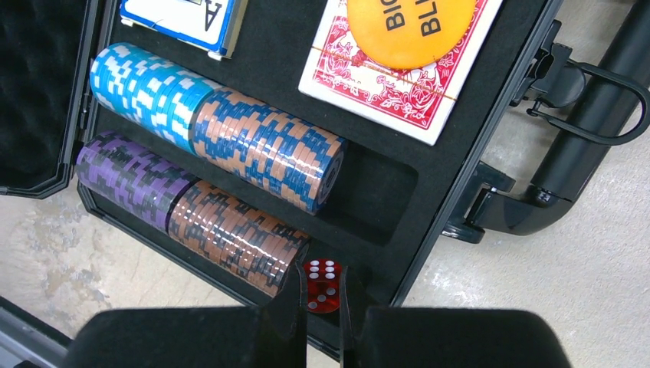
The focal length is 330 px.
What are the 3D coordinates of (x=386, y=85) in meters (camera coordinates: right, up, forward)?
(0.023, 0.043, 0.138)

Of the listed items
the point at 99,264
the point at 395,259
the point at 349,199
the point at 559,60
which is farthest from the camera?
the point at 99,264

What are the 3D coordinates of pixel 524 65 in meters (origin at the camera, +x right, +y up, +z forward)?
(0.075, 0.047, 0.127)

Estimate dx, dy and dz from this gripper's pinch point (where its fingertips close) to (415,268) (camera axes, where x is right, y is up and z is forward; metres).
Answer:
(0.042, -0.002, 0.009)

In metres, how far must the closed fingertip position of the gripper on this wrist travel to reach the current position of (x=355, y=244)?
0.022

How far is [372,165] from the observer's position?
173 millimetres

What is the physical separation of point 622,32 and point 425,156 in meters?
0.103

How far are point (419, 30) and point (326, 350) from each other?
0.523ft

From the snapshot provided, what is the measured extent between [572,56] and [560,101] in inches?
1.73

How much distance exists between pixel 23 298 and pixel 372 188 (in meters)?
0.385

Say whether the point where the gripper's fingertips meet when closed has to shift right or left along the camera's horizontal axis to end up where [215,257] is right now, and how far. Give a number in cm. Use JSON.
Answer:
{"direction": "left", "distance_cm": 5.7}

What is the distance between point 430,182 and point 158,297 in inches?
9.78

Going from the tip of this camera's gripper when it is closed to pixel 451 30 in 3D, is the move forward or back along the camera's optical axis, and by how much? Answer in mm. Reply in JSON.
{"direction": "back", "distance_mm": 21}

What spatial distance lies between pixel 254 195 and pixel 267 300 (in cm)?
5.8

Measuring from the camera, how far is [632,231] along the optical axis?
17.1 cm

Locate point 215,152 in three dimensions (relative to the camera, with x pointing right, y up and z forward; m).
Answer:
(-0.055, 0.017, 0.158)

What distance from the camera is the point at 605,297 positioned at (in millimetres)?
180

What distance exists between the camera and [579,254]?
180 mm

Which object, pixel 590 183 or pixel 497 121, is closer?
pixel 497 121

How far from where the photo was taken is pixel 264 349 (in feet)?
0.137

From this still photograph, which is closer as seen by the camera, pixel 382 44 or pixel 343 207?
pixel 382 44

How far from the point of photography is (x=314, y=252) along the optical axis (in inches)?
6.76

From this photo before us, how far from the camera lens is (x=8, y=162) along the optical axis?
0.206 meters

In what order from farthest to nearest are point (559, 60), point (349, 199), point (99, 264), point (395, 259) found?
point (99, 264), point (349, 199), point (395, 259), point (559, 60)

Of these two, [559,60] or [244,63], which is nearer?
[559,60]

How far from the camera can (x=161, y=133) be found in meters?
0.167

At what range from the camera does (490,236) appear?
7.56 inches
